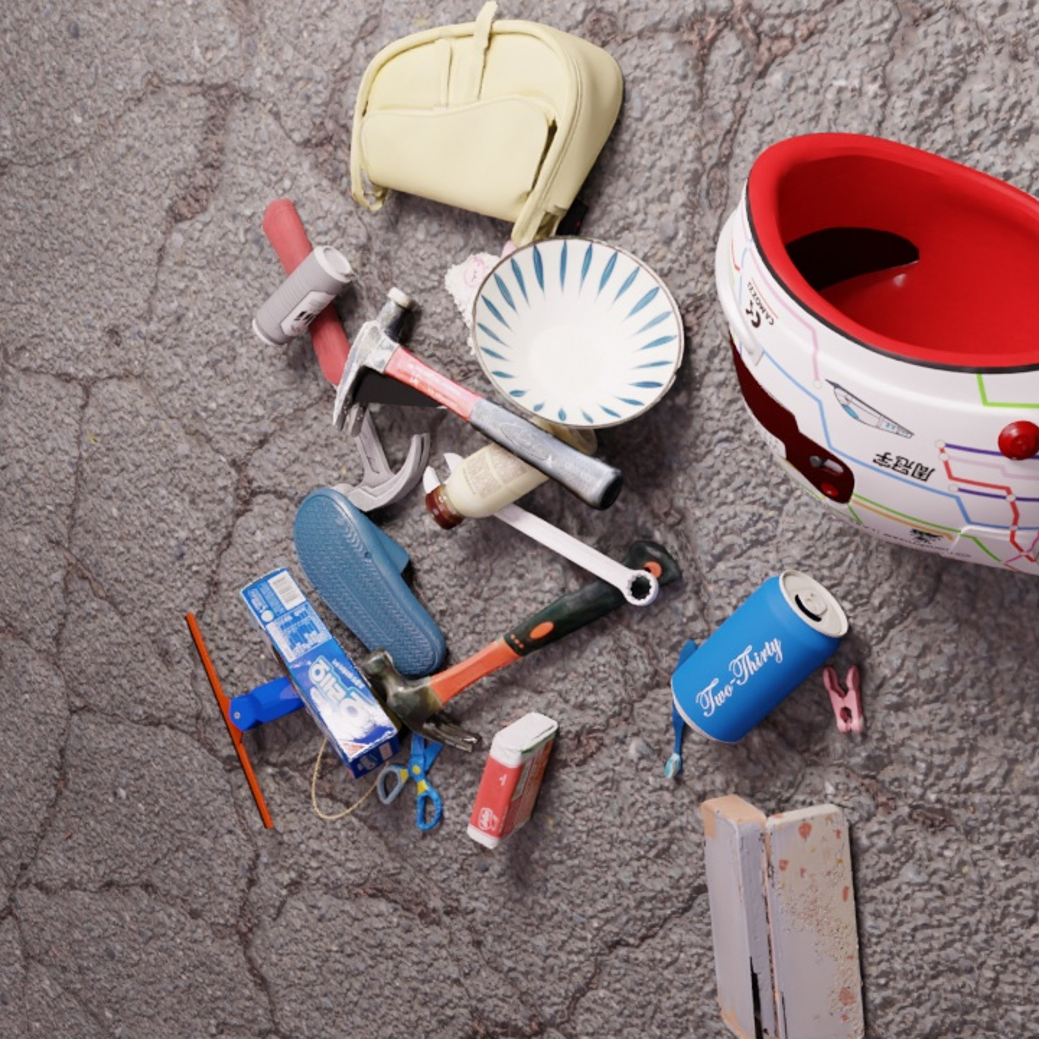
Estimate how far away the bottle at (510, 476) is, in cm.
118.1
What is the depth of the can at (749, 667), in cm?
109.2
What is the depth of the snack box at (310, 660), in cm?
132.5
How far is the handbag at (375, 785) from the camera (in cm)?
137.8
